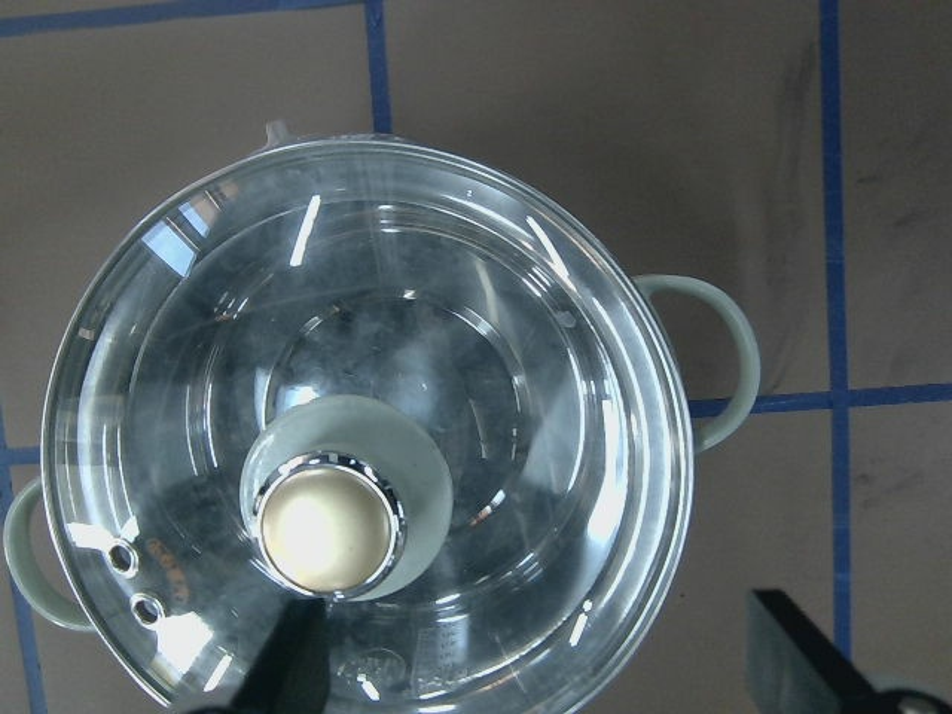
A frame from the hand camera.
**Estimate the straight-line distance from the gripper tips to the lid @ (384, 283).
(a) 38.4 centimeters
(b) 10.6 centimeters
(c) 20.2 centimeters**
c

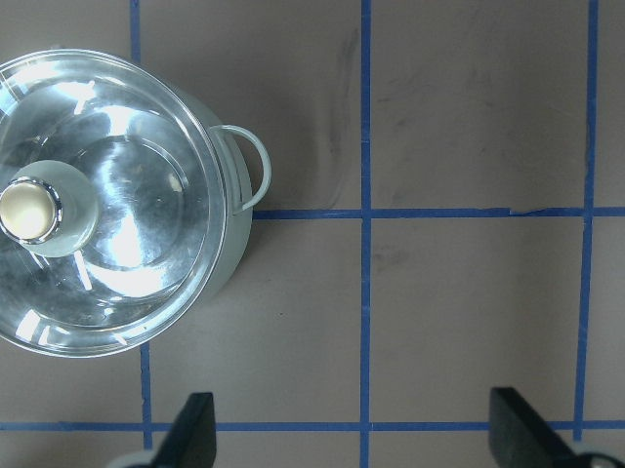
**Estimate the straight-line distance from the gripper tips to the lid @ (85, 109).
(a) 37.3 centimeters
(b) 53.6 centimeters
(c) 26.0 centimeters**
a

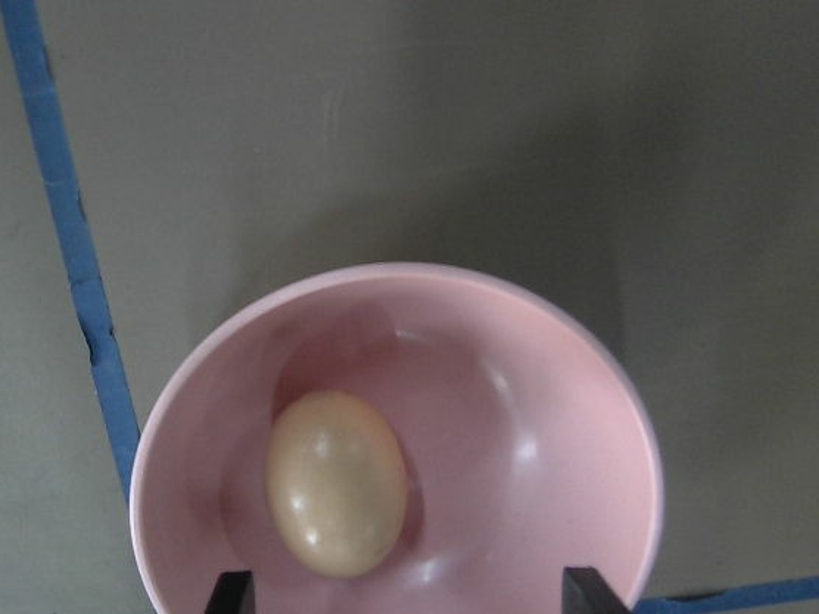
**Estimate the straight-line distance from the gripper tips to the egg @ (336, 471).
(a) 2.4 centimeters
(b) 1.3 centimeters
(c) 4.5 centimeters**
c

